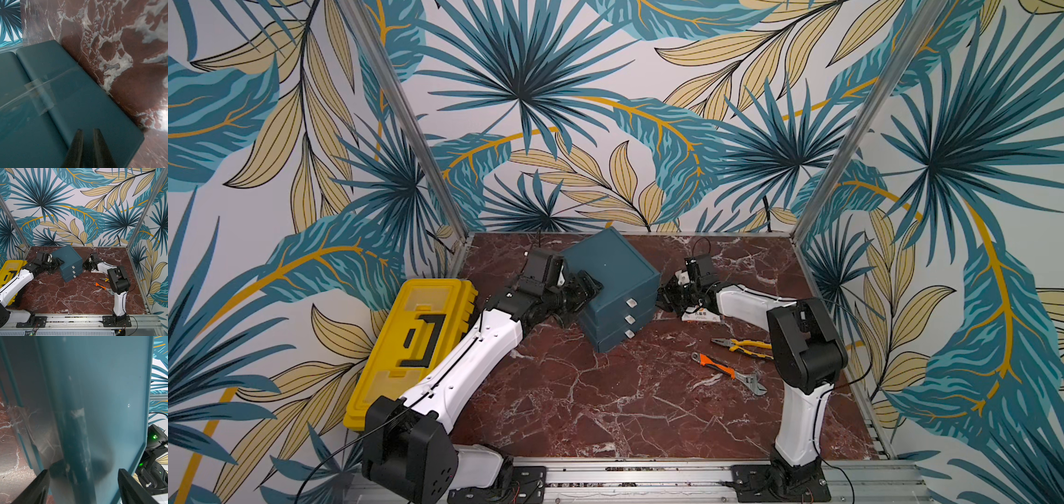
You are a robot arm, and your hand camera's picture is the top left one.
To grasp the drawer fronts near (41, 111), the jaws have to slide left.
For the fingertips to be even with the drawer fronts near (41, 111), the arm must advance 1 in.
